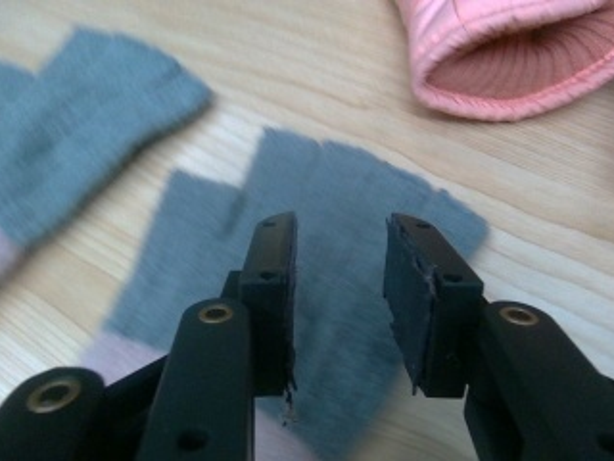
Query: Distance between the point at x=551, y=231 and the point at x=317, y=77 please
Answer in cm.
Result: 12.1 cm
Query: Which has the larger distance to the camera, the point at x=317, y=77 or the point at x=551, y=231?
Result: the point at x=317, y=77
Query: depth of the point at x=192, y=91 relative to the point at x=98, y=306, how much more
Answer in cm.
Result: 3.6 cm
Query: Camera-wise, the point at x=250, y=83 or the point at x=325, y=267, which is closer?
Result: the point at x=325, y=267
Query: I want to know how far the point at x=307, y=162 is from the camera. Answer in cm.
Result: 17.3 cm
